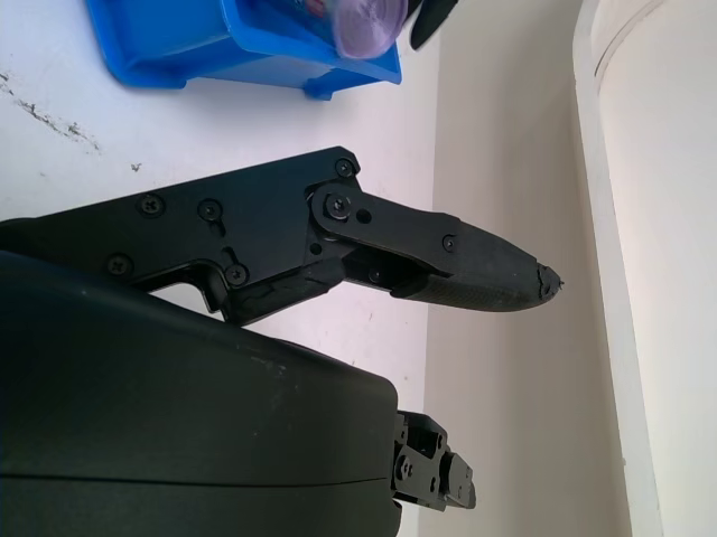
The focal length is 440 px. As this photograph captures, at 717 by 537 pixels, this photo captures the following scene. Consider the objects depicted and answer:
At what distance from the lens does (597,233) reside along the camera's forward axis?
19.92 inches

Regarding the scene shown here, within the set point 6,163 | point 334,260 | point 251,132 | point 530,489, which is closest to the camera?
point 334,260

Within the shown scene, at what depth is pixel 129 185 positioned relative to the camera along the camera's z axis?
0.637 ft

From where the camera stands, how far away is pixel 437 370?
60.1cm

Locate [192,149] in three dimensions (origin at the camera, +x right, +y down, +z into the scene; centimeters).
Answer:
(-9.1, -6.3, 22.8)

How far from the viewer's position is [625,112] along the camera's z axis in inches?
26.94

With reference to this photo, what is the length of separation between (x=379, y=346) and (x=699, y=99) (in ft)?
2.055

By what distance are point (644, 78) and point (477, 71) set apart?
0.860 ft

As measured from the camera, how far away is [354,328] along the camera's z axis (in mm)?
370

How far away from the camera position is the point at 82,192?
0.175 m

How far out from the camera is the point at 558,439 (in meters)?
0.531

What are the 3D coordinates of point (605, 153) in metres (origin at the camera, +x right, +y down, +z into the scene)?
(0.291, -0.142, 0.536)

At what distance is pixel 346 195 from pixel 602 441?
55.6 centimetres

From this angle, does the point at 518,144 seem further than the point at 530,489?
Yes

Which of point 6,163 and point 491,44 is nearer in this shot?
point 6,163

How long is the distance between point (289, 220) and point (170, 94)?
179 mm

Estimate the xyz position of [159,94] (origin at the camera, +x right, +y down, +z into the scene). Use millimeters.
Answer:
(-101, -85, 213)

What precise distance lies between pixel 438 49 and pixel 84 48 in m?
0.636

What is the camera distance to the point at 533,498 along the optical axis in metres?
0.517

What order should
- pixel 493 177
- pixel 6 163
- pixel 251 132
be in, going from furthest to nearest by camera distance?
1. pixel 493 177
2. pixel 251 132
3. pixel 6 163

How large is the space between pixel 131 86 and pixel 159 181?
44 mm

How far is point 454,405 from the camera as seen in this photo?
1.901ft

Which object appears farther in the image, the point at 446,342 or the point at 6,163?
the point at 446,342
